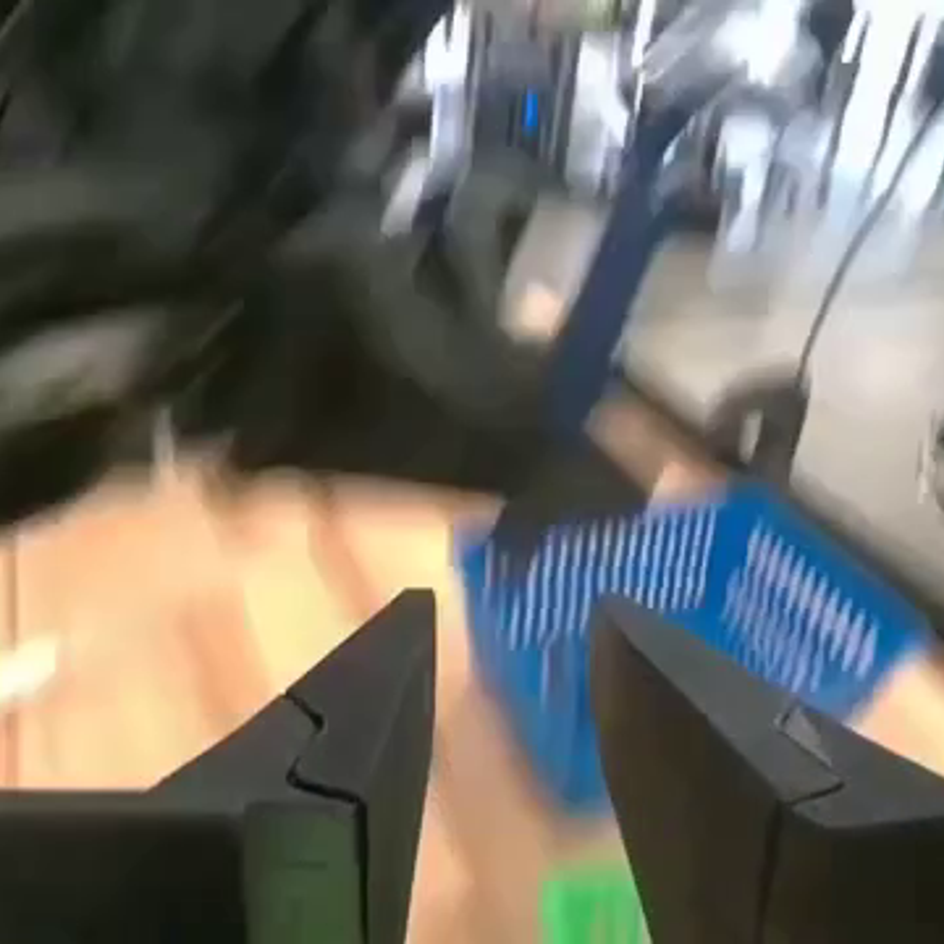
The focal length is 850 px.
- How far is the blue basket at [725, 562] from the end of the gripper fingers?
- I estimate 12.4 inches.
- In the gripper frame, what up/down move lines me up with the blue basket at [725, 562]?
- Go 4.8 inches down.
